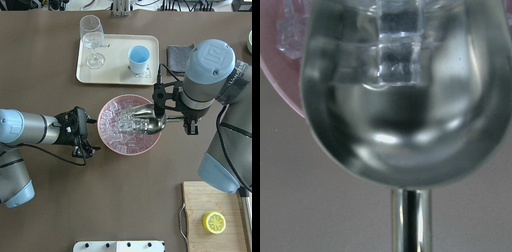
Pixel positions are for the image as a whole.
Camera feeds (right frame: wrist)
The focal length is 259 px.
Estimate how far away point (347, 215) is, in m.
0.28
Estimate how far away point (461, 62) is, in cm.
13.3
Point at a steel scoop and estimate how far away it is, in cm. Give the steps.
Pixel: (407, 96)
Edges: (314, 134), (503, 134)
Apparent span = 503 − 314 = 189 px
Real span ≈ 9.9 cm
Depth = focal length × real span / apparent span = 259 × 9.9 / 189 = 13.6 cm
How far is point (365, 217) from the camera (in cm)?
27.9
